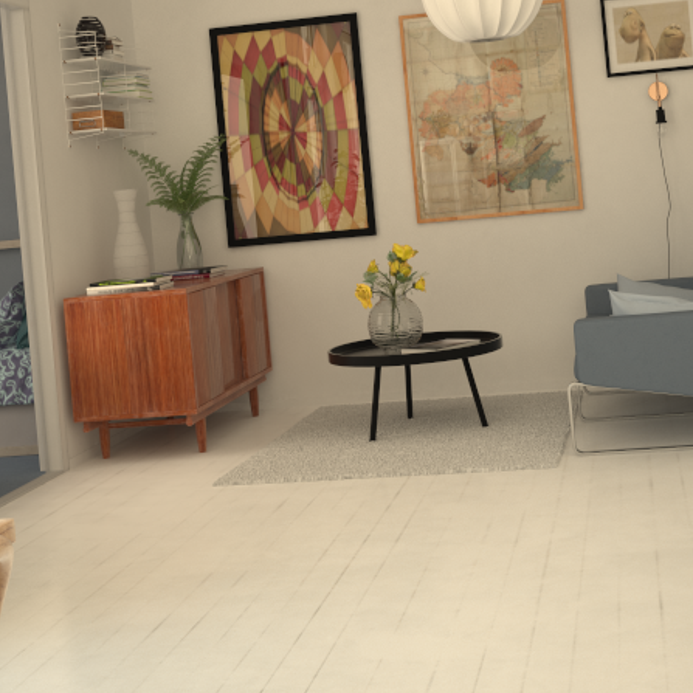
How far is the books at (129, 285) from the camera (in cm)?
598.8
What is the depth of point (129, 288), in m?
5.977
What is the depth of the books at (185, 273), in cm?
659.9
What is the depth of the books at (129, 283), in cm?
598.6
